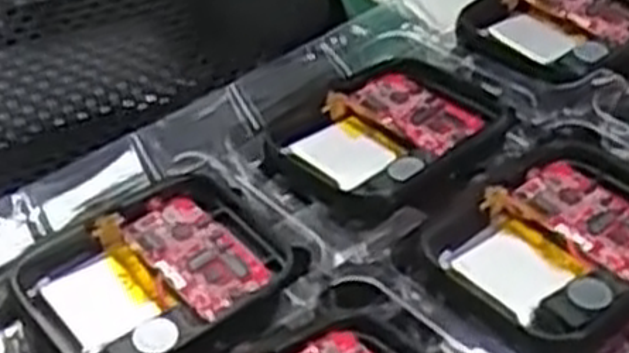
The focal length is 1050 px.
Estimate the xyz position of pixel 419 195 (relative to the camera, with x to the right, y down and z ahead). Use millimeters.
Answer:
(19, 4, 194)

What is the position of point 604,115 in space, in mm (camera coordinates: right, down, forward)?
(59, -12, 211)

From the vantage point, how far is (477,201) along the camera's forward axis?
19.3 cm

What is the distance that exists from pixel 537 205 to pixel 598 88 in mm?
39

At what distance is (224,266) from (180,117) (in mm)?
43

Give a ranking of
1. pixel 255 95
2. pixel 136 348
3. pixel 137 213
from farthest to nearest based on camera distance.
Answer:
1. pixel 255 95
2. pixel 137 213
3. pixel 136 348

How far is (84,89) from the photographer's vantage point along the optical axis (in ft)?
0.93

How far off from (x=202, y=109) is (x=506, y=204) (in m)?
0.07

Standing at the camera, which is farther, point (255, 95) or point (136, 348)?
point (255, 95)

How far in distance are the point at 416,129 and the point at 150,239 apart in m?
0.06

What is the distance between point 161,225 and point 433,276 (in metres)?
0.05

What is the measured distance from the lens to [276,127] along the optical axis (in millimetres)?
220

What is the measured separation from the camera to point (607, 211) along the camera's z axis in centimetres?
18.8

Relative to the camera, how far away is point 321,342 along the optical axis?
172 millimetres

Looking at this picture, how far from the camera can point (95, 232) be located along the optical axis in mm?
196

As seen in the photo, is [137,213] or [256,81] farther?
[256,81]

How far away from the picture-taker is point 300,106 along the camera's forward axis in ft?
0.73

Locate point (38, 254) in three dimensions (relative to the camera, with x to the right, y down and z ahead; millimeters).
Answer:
(-49, 14, 191)

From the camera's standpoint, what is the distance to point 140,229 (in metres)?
0.20

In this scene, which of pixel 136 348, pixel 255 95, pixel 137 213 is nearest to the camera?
pixel 136 348

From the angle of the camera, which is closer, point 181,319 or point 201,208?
point 181,319

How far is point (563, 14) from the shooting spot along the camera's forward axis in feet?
0.78
